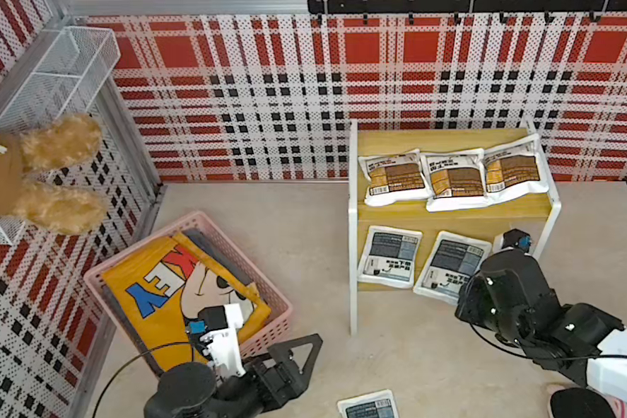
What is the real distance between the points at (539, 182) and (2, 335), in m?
0.826
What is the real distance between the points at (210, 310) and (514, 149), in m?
0.489
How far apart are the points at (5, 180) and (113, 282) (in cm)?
40.2
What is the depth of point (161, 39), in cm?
98.7
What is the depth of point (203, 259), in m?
0.992
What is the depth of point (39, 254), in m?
0.869
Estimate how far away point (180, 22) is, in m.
0.960
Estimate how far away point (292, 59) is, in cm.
103.1
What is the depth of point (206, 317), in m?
0.622
